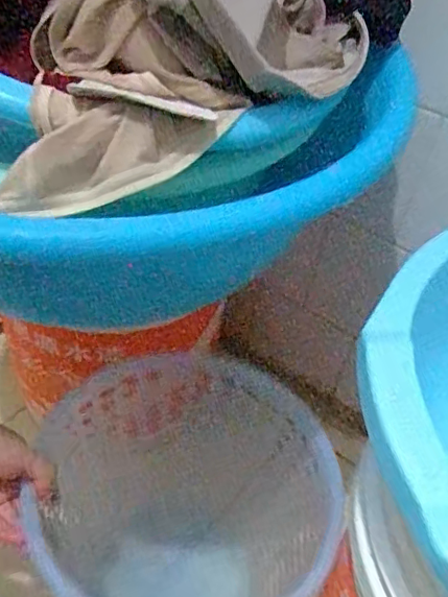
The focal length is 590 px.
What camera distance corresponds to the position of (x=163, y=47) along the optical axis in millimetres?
328

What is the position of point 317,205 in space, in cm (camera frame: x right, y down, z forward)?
(6.5, -6.5, 41.4)

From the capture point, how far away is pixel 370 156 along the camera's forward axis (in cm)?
39.7

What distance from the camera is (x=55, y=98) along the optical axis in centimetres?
30.1

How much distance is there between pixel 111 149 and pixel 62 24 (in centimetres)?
9.0

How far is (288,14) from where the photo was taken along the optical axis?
38.2 centimetres

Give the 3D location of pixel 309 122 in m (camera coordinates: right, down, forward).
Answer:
(0.053, -0.110, 0.372)

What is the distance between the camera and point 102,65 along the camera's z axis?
338 millimetres

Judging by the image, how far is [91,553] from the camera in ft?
2.18

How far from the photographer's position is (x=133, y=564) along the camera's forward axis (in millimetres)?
662

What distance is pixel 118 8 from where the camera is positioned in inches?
12.33

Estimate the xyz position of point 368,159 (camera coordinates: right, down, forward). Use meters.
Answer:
(0.097, -0.093, 0.399)

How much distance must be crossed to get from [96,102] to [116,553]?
0.54 meters

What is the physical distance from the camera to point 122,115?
29.9 cm
